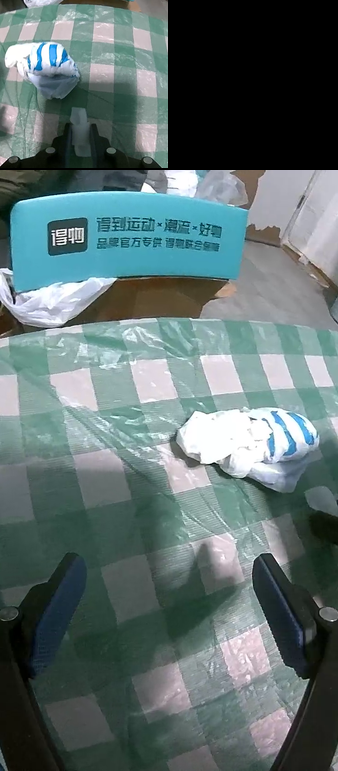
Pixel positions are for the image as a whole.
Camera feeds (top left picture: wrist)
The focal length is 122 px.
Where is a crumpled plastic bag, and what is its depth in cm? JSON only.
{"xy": [44, 70], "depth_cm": 10.1}
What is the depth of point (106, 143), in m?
0.089
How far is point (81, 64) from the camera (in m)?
0.147
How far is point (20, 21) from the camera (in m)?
0.163
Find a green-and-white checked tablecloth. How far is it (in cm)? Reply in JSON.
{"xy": [154, 80], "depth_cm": 13.8}
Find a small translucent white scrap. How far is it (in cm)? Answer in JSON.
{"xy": [79, 129], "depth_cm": 11.7}
